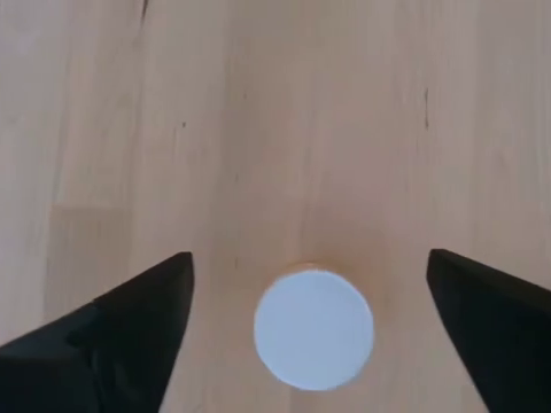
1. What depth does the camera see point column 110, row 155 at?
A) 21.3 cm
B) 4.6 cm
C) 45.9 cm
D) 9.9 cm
A)
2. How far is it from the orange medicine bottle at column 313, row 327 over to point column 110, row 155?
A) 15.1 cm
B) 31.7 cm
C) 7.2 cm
A)
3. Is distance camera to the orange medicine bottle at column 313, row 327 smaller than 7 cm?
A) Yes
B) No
B)
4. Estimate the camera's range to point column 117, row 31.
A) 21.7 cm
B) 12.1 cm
A)
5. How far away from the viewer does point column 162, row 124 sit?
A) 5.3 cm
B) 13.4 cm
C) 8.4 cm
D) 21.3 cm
D)
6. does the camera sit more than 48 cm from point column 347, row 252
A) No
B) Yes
A)
